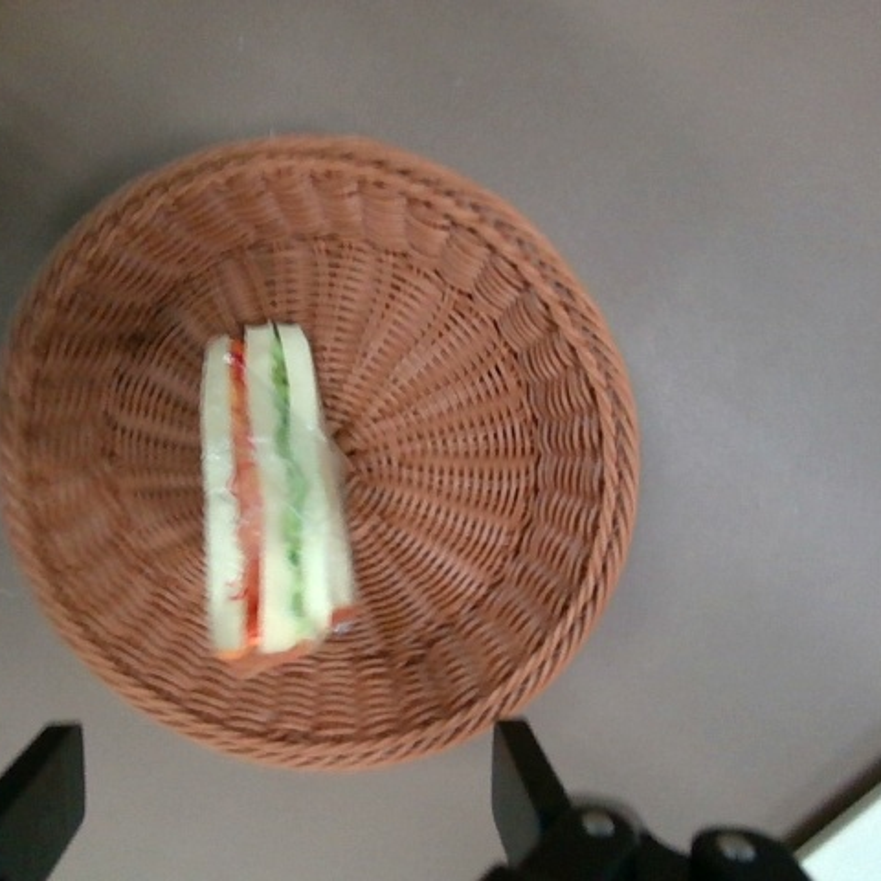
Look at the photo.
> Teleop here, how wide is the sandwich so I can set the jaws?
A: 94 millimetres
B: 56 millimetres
B: 56 millimetres
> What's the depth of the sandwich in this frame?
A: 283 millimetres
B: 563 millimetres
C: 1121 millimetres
A: 283 millimetres
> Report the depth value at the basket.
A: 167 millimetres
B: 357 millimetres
B: 357 millimetres
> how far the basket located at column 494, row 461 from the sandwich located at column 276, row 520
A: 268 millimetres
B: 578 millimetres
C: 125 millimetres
C: 125 millimetres
